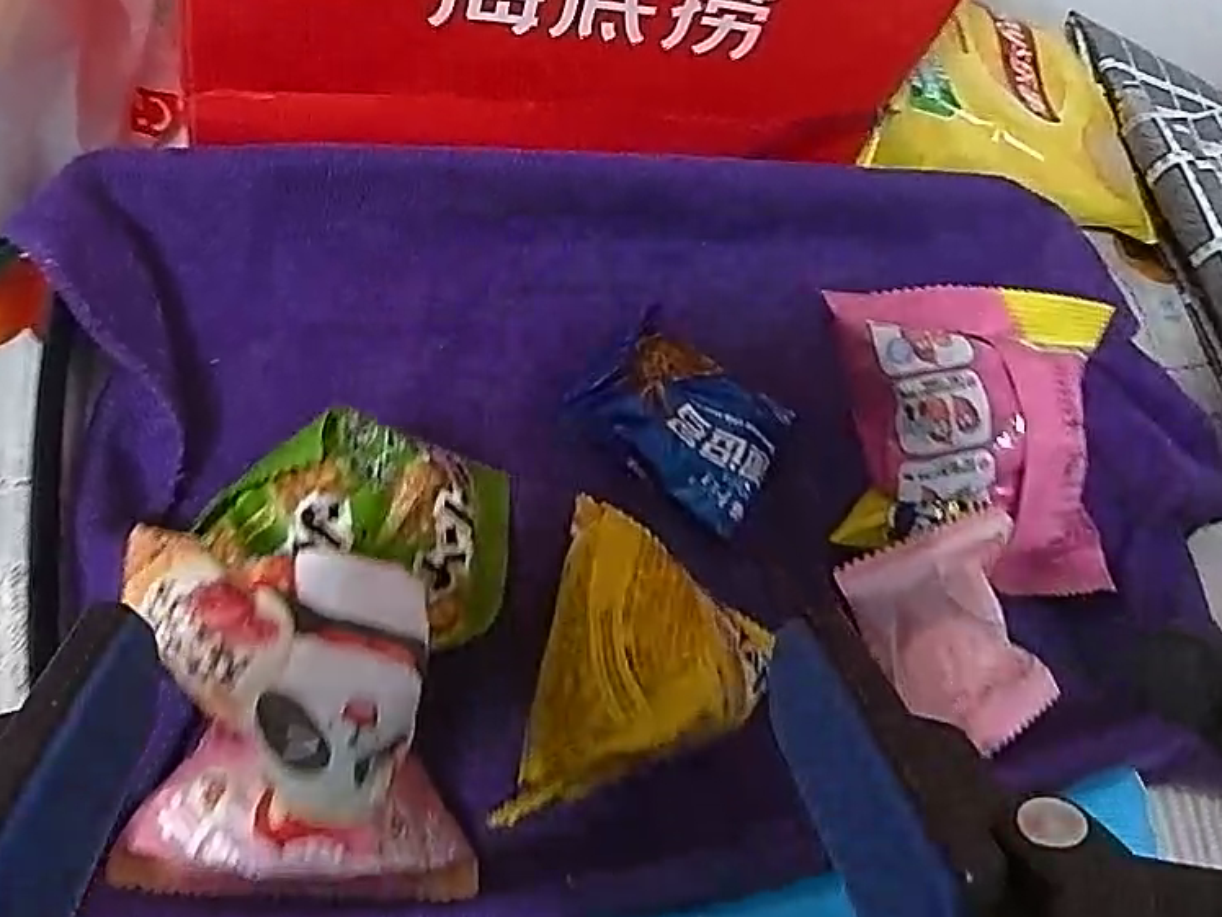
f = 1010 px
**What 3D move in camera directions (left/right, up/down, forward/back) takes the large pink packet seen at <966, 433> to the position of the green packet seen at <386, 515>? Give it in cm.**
left by 14.9 centimeters, down by 1.3 centimeters and back by 3.2 centimeters

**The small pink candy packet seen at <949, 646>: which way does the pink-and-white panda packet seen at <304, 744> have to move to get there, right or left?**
right

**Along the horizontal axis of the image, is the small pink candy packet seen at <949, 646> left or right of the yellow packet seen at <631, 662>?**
right

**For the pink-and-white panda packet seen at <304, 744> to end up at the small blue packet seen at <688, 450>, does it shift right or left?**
right

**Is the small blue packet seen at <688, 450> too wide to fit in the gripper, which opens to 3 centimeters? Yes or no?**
yes

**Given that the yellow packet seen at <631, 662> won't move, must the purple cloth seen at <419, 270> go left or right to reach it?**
right

